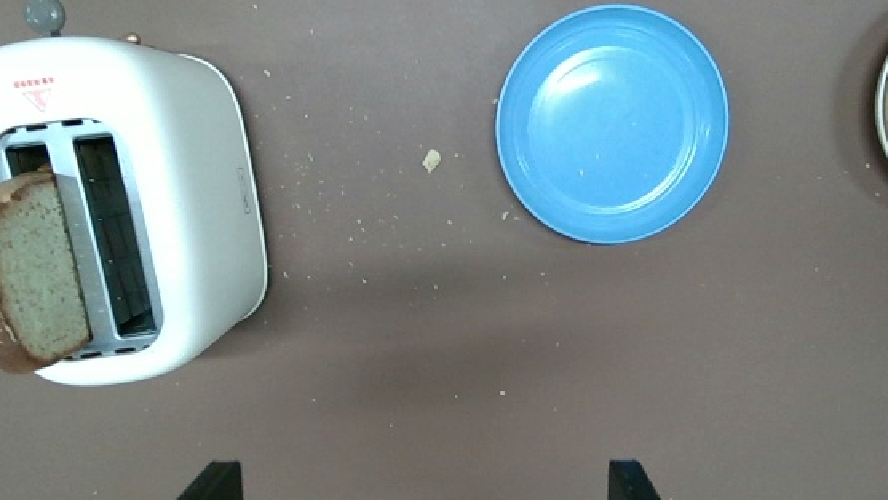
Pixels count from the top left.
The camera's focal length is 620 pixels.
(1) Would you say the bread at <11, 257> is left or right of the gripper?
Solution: Left.
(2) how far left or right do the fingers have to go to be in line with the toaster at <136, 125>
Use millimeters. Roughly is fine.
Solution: Left by 192 mm.
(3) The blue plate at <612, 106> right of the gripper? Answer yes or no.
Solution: Yes.
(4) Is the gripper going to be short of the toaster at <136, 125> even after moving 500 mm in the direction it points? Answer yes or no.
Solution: No.
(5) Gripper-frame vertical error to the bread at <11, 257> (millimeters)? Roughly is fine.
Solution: Up by 37 mm.
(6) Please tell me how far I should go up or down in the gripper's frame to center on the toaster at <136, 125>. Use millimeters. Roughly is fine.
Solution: Up by 113 mm.
